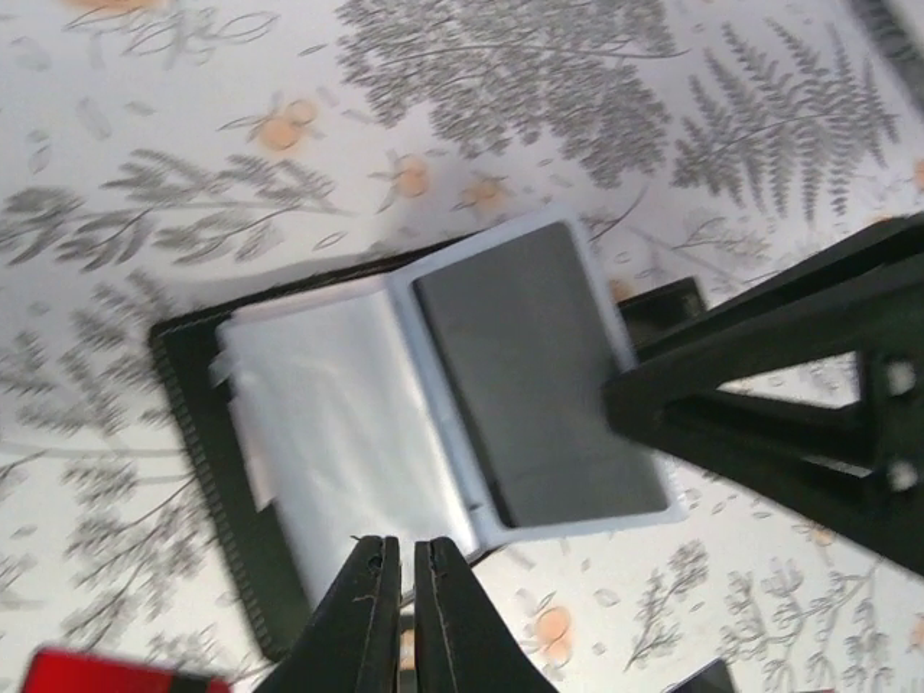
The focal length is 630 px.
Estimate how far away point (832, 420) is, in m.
0.161
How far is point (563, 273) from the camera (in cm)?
17.2
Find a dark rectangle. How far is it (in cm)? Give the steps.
Position in the image: (508, 302)
Edge pixels: (488, 249), (587, 519)
Size in the image = √((587 - 488)² + (519 - 249)²) = 288 px
Real size ≈ 8.5 cm
Distance = focal length × real size / size in the image = 630 × 8.5 / 288 = 18.6 cm
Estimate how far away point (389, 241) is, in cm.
21.3
